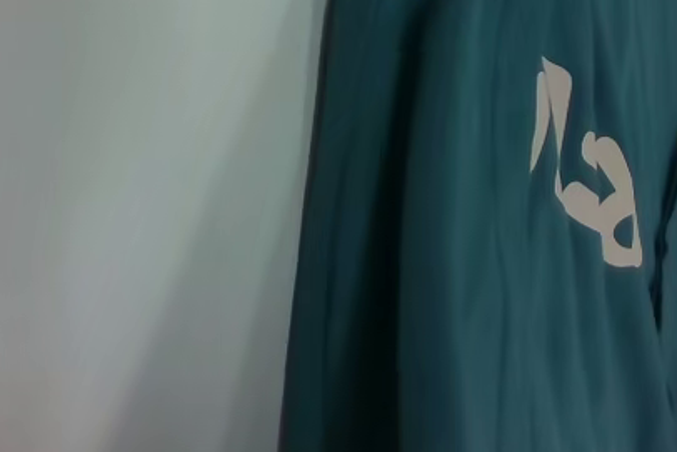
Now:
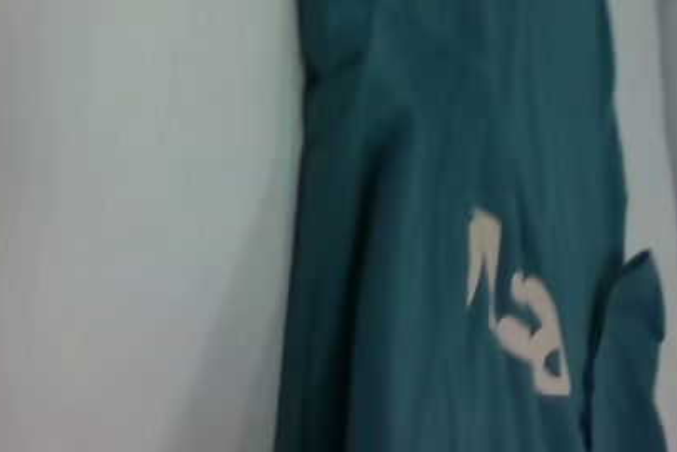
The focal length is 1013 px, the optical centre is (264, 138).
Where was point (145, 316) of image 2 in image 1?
[109, 204]
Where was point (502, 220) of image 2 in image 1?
[574, 72]
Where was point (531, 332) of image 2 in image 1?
[600, 198]
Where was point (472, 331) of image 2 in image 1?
[534, 199]
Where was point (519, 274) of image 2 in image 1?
[591, 133]
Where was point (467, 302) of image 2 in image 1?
[530, 168]
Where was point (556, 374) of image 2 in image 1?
[627, 243]
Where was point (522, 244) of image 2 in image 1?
[596, 99]
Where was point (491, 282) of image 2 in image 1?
[558, 144]
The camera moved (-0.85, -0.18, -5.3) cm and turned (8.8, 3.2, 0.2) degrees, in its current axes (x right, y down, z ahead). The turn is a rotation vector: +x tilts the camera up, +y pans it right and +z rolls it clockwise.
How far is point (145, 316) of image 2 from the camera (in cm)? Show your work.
In image 1: (109, 204)
Lens distortion: small
With the camera's turn undone = (109, 204) rotated by (-8.8, -3.2, -0.2) degrees = (47, 365)
Disparity in x = 47 − 145 = -98 px
Pixels from centre = 47 − 264 = -217 px
Depth = (focal length × move right − pixels from centre × move ahead) / disparity = (1013 × (-0.85) − (-217) × (-5.3)) / (-98) = (-861.05 − 1150.1) / (-98) = -2011.15 / (-98) = 20.5 cm
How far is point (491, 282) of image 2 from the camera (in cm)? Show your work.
In image 1: (558, 144)
Lens distortion: small
With the camera's turn undone = (558, 144) rotated by (-8.8, -3.2, -0.2) degrees = (501, 299)
Disparity in y = 299 − 282 = 17 px
Pixels from centre = 299 − 138 = 161 px
Depth = (focal length × move down − pixels from centre × move ahead) / disparity = (1013 × (-0.18) − 161 × (-5.3)) / 17 = (-182.34 − (-853.3)) / 17 = 670.96 / 17 = 39.5 cm
